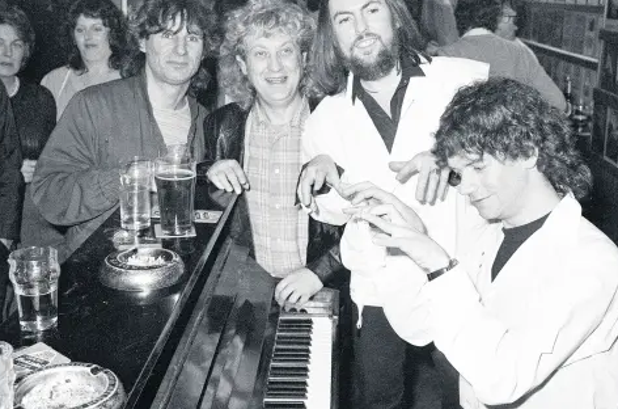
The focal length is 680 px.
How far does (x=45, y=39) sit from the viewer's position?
9.33 metres

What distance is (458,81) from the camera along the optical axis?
2.62 meters

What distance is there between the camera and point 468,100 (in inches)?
76.1

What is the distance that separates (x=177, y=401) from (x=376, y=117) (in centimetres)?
156

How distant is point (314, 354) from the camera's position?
2.17m

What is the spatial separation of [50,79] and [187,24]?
184 centimetres

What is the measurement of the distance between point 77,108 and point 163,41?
435 millimetres

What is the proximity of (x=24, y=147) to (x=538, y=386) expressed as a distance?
2.98 metres

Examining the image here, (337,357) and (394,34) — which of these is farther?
(394,34)

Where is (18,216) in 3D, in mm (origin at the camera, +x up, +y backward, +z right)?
(-60, -3398, -1428)

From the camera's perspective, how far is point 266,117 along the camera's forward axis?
2.78 metres

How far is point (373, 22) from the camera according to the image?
2570 millimetres

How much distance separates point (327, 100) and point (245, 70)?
38cm

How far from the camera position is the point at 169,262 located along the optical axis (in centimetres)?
173

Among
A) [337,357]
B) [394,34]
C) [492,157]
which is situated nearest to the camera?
[492,157]

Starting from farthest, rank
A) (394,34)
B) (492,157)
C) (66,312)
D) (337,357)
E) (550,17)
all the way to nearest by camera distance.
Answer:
(550,17) > (394,34) > (337,357) > (492,157) > (66,312)

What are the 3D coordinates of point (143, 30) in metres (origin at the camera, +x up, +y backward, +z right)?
(0.71, -2.79, -0.68)

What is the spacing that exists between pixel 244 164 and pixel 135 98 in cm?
53

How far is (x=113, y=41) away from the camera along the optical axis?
13.4 ft

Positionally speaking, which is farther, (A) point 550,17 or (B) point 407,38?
(A) point 550,17

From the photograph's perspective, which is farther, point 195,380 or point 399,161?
point 399,161

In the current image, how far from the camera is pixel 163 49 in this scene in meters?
2.79

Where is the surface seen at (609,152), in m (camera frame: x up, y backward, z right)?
(0.34, -4.45, 1.99)
